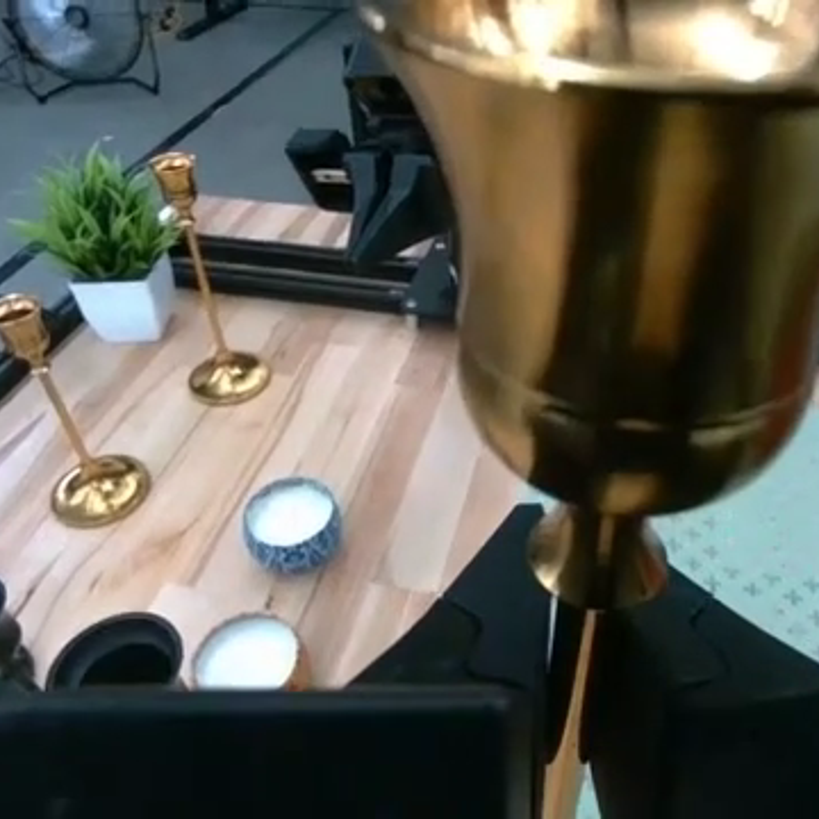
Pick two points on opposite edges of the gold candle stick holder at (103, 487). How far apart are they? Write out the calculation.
Physical size ≈ 17.3 cm
Opposite edges: (2, 296), (114, 520)
Size in pixels = √((114 - 2)² + (520 - 296)²) = 250 px
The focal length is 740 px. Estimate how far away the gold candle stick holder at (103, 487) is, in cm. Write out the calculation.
Distance = focal length · physical size / size in pixels = 740 · 17.3 / 250 = 51.2 cm
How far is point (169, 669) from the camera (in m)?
0.21
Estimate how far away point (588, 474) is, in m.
0.06
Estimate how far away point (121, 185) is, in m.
0.62
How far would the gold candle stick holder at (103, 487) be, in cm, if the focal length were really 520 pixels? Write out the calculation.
Distance = focal length · physical size / size in pixels = 520 · 17.3 / 250 = 36.0 cm
